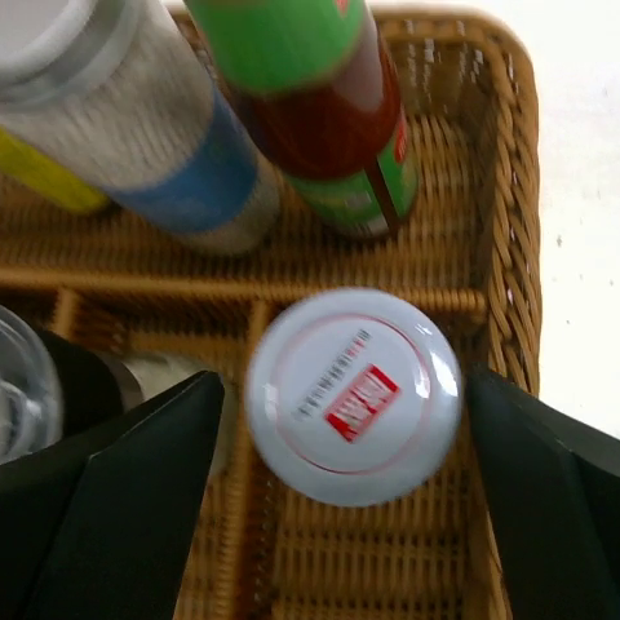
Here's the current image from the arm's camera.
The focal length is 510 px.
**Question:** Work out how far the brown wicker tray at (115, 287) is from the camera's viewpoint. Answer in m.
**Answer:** 0.205 m

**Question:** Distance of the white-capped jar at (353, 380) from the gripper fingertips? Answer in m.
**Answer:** 0.007 m

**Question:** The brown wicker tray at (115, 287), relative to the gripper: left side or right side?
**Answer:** Left

